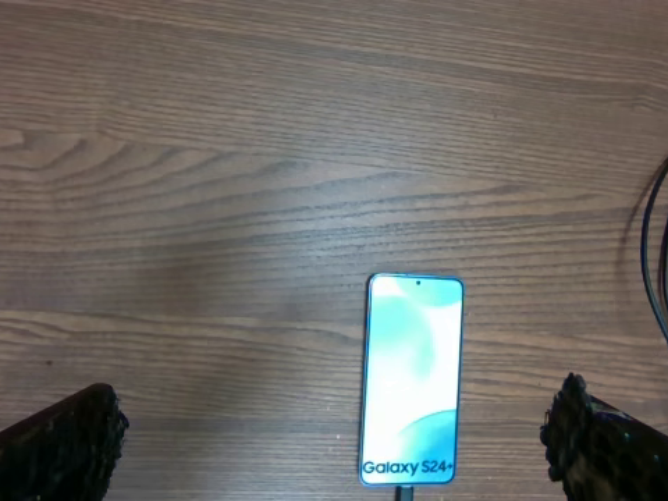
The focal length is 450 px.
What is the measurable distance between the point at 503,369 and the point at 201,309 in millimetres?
240

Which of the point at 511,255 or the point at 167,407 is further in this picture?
the point at 511,255

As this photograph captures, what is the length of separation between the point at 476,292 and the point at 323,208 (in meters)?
0.14

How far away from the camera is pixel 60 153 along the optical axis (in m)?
0.32

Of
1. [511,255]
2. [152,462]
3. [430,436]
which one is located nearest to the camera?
[152,462]

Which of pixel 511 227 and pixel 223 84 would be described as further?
pixel 511 227

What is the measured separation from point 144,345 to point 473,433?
0.853 ft

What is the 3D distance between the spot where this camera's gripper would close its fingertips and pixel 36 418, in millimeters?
55

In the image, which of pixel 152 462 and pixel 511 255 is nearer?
pixel 152 462

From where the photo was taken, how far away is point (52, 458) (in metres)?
0.08

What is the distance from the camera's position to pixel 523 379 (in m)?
0.36

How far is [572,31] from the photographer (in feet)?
1.25

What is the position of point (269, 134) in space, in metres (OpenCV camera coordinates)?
(-0.048, -0.087, 0.339)

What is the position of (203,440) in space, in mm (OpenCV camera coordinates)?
(-93, 137, 325)

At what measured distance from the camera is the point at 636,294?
382 mm

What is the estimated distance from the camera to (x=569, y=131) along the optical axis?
0.38 metres

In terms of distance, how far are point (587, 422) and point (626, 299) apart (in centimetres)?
35.9

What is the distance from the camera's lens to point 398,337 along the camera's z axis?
34.0 centimetres

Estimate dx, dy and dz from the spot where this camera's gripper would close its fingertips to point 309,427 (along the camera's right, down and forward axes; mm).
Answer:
(-19, 98, 241)

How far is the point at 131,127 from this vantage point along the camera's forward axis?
324mm

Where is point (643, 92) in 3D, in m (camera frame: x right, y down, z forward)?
(0.272, -0.139, 0.388)

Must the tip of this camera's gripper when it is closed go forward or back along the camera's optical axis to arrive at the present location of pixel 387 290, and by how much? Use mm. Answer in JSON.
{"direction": "forward", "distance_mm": 245}

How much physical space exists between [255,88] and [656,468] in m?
0.33

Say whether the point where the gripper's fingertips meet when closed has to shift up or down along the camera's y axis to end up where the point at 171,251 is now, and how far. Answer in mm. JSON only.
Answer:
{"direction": "up", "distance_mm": 33}

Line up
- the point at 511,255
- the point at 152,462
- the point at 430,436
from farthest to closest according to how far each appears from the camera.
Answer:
the point at 511,255, the point at 430,436, the point at 152,462

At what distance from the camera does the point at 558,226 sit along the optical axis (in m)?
0.37

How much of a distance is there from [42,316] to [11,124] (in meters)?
0.13
